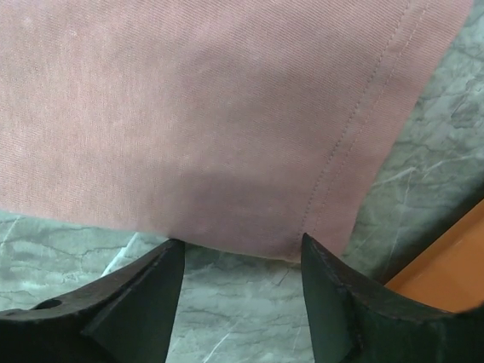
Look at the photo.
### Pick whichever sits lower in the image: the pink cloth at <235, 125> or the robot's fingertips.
The robot's fingertips.

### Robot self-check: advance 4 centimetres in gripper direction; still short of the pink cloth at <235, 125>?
No.

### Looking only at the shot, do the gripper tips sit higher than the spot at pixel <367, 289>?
Yes.

